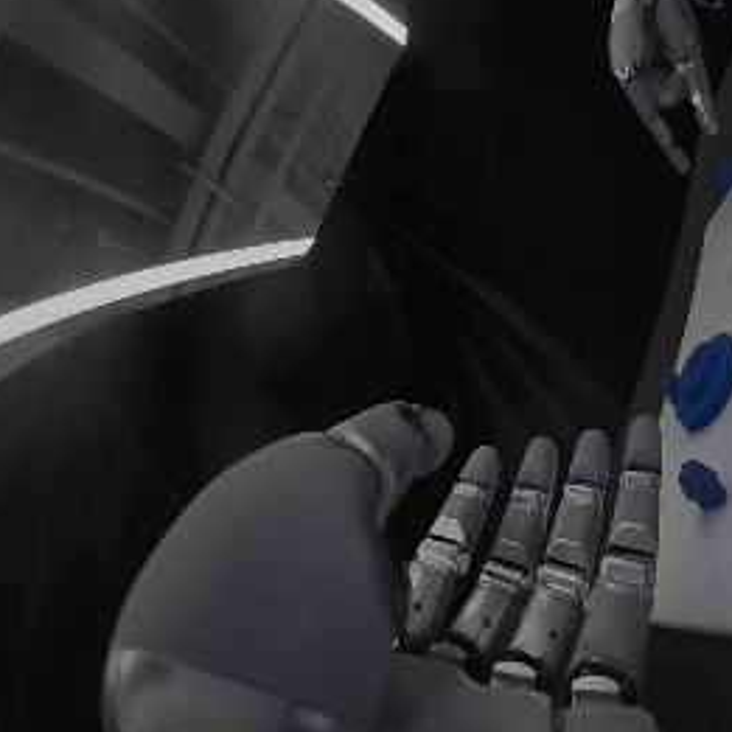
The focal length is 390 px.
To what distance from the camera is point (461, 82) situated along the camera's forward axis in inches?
58.03

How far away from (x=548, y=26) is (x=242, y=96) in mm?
1934

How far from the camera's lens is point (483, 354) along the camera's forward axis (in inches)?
52.21

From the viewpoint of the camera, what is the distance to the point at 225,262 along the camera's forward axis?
2.060 meters

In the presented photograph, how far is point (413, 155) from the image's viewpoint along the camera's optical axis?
5.059ft

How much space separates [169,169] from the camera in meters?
2.190

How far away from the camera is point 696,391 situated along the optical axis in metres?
0.186

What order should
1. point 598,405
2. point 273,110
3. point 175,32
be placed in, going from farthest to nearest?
point 273,110, point 175,32, point 598,405

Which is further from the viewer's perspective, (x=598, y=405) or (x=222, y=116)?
(x=222, y=116)

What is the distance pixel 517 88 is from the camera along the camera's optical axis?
137.1 centimetres

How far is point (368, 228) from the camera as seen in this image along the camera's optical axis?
5.120 feet

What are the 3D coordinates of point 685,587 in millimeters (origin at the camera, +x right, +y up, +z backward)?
(146, -74, -126)

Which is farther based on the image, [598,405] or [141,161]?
[141,161]

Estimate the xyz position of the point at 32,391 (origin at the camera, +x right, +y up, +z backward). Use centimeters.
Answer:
(-73.9, -2.0, -66.0)

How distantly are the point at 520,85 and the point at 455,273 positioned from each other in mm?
700

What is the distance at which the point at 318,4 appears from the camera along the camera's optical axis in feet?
7.699

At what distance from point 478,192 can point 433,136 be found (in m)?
0.279

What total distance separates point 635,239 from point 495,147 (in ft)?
1.984

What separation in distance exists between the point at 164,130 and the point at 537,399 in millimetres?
2338

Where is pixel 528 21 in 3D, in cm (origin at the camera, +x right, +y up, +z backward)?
(66.4, 115.3, -129.8)

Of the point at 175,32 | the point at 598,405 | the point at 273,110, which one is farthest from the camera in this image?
the point at 273,110

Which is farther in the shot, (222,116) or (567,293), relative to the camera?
(222,116)

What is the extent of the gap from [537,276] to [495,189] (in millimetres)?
321
